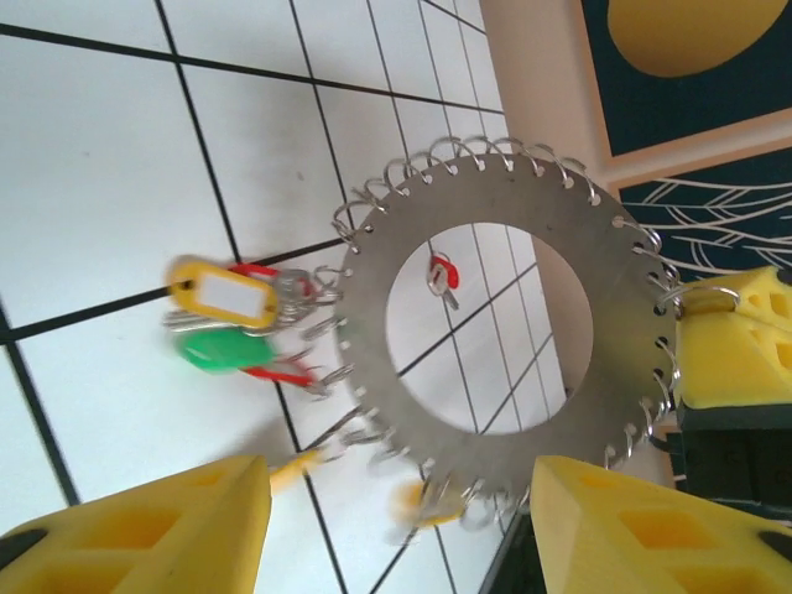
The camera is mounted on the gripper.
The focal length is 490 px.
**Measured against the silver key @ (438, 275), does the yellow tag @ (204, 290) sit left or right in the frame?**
Left

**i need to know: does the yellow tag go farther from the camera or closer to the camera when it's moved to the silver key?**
Farther

